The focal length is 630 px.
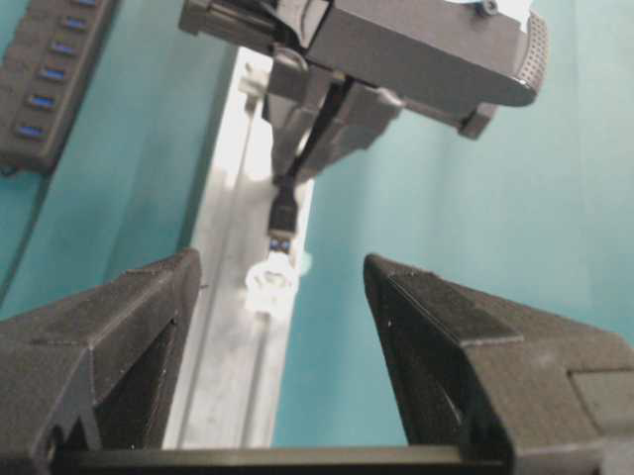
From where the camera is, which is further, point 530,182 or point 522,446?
point 530,182

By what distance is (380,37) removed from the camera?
0.202m

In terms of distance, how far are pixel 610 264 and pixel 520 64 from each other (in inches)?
9.91

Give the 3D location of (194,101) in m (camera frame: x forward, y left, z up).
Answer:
(0.404, 0.071, 0.085)

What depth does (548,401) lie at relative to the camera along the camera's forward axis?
0.074m

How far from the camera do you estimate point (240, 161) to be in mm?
368

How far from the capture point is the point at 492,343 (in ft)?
0.275

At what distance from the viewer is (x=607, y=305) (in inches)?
15.69

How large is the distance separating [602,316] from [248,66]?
269mm

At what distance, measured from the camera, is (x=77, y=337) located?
0.287ft

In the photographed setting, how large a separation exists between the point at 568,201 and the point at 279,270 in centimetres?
23.5

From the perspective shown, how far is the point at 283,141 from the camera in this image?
0.272 meters

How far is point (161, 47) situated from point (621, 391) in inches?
15.53

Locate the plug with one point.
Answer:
(283,213)

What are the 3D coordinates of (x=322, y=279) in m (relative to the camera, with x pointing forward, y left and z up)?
(0.367, -0.010, -0.027)

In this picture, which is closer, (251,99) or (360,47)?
(360,47)

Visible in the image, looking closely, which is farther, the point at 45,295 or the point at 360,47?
the point at 45,295

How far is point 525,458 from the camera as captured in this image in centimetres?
6.7
